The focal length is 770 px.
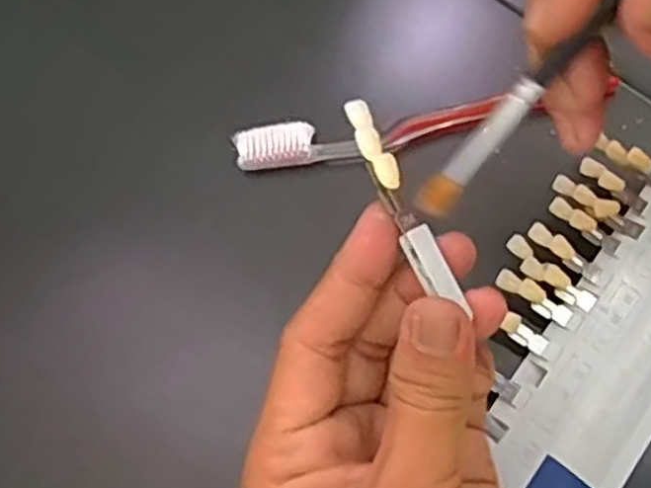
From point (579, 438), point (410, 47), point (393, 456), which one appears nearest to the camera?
point (393, 456)

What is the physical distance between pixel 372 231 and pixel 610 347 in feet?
0.444

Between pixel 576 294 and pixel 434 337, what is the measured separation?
4.78 inches

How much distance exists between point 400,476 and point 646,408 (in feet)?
0.467

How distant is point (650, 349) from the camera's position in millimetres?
311

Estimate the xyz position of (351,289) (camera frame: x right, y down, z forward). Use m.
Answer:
(0.009, 0.014, 0.242)

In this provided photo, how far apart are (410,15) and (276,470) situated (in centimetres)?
45.0

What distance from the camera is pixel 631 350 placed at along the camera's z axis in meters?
0.311

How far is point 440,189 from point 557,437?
14.5 centimetres

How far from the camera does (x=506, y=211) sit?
0.328 metres

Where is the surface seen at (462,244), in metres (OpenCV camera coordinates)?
(0.044, 0.000, 0.241)

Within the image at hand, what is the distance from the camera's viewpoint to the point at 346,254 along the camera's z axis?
24.1cm

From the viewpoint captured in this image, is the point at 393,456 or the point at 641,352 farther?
the point at 641,352

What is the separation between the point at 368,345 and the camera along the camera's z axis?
0.868 feet

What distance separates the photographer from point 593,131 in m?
0.204

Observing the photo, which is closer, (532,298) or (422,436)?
(422,436)

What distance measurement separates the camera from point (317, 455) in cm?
24.7

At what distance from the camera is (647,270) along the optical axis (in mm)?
318

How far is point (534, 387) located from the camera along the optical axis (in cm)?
31.2

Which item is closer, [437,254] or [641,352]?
[437,254]

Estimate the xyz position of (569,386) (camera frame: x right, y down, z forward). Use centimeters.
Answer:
(10.0, 5.9, 30.9)

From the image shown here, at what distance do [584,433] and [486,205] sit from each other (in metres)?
0.102

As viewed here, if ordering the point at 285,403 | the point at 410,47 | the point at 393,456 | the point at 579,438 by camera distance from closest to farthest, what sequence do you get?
the point at 393,456 < the point at 285,403 < the point at 579,438 < the point at 410,47
